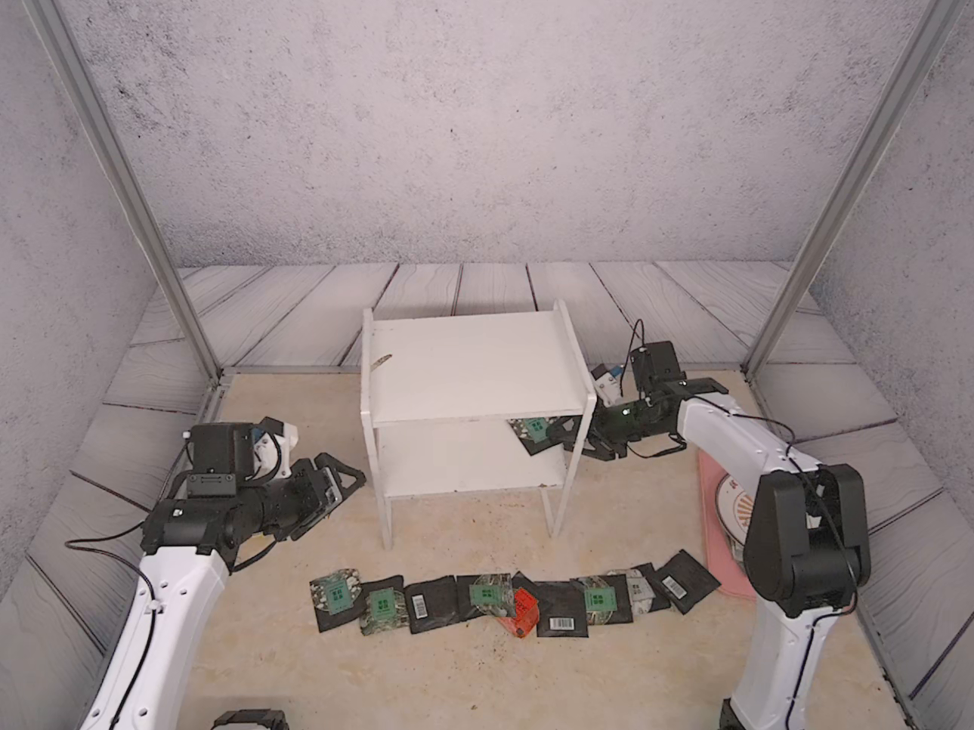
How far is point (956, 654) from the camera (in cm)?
78.1
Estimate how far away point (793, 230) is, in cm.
103.1
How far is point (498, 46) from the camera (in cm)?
81.5
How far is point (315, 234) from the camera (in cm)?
104.0
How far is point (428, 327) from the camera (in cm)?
83.5
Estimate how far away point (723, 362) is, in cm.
127.7
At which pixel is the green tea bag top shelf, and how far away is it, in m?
(494, 594), 0.906 m
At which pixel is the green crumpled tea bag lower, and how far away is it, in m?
(384, 608), 0.891 m
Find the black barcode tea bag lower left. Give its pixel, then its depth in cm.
(431, 603), 89.8 cm
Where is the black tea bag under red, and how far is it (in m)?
(564, 612), 0.883 m
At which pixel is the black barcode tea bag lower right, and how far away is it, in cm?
(685, 583), 90.7 cm
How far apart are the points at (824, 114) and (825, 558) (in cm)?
72.3
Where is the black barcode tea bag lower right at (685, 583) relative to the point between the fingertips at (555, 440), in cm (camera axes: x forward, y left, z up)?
-2.9, -20.3, -22.5
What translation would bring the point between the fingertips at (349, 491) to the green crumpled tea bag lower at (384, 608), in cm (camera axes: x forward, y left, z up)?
12.4, -3.2, -20.1
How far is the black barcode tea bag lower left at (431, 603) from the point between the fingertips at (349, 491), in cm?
25.7
